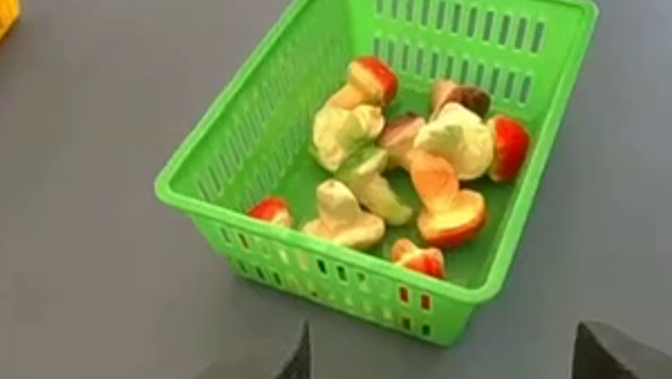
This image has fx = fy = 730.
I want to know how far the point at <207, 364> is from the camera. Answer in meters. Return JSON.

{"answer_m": 0.255}

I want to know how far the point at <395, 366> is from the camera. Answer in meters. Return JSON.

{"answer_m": 0.249}

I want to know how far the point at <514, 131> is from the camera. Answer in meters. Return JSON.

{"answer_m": 0.285}

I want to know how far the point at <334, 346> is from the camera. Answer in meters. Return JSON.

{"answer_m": 0.256}

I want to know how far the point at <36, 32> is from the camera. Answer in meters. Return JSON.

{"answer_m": 0.384}

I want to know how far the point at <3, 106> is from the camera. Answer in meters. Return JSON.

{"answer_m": 0.349}

